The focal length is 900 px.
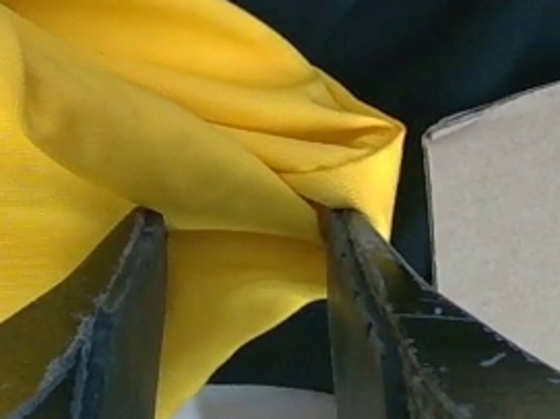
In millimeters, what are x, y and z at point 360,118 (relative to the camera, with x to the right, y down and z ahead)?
(13, -15, 146)

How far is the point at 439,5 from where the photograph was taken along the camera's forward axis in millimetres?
153

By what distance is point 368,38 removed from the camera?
0.15 metres

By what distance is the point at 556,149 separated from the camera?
0.564ft

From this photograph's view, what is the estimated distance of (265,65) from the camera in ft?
0.47

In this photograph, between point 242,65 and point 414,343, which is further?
point 242,65

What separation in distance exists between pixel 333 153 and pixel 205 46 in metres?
0.03

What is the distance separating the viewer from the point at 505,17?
0.511 feet

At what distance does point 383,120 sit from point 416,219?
0.03 metres

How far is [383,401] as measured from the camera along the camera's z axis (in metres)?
0.09

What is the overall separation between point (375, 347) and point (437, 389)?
17mm

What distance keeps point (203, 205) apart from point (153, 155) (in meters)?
0.01

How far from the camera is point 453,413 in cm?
7.1

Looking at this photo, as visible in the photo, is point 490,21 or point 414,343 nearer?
point 414,343

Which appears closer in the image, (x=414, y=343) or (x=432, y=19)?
(x=414, y=343)

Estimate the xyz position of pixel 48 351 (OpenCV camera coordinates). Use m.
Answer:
(-0.023, 0.014, 0.089)

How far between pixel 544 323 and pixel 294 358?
0.169ft

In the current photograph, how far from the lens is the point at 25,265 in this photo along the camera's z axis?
0.14 metres

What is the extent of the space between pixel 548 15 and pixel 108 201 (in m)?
0.09

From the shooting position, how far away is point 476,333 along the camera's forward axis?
9.7cm

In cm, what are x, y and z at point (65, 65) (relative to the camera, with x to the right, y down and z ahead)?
(-3.0, -2.0, 12.3)
